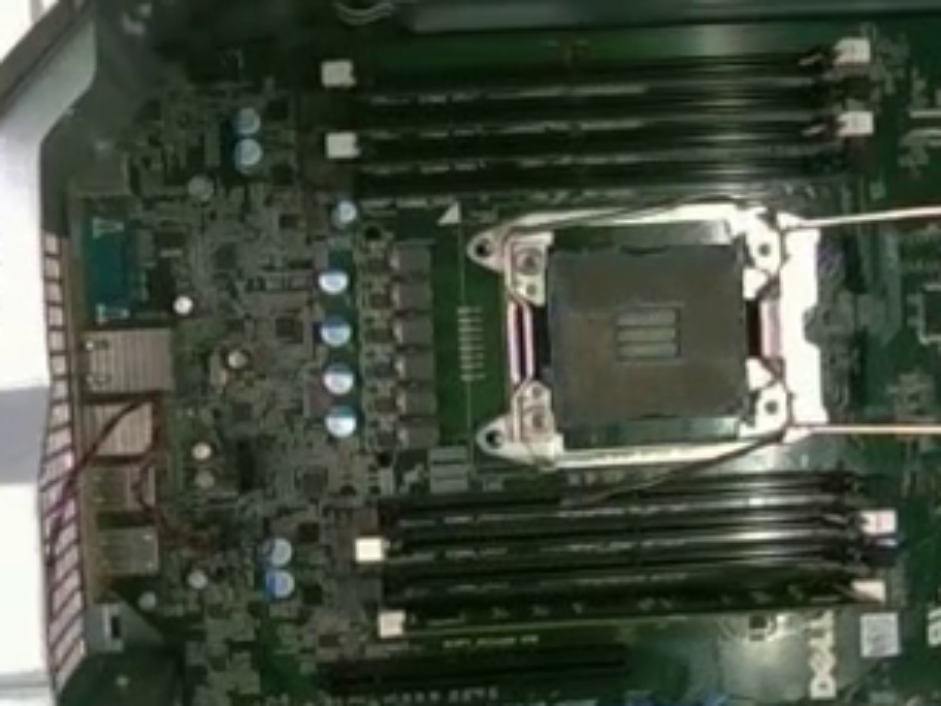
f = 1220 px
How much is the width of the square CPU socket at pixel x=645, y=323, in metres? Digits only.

0.058

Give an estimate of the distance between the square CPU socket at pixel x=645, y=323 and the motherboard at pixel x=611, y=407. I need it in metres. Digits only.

0.027

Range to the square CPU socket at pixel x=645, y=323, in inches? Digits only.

14.2

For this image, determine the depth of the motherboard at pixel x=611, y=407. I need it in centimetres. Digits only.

36.0

